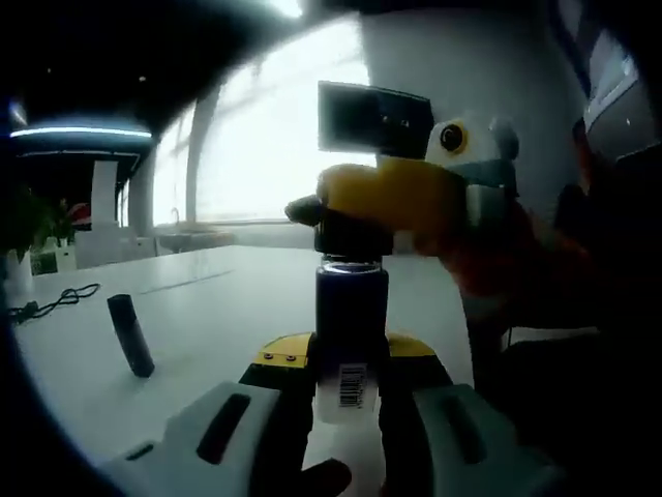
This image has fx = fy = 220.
Between point (489, 140) and point (420, 62), the one that comes first in depth is point (489, 140).
The distance from the camera to point (268, 278) is 52 centimetres.
The vector from point (321, 315) to point (261, 126) has a length of 196 centimetres.
